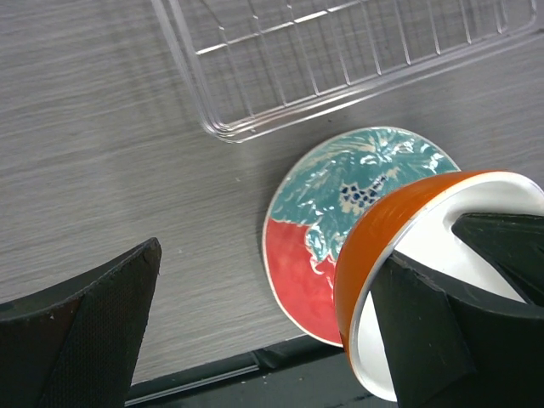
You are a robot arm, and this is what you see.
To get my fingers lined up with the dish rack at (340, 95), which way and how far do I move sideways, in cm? 6.9 centimetres to the right, approximately.
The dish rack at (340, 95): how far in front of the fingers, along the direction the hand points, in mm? Something like 200 millimetres.
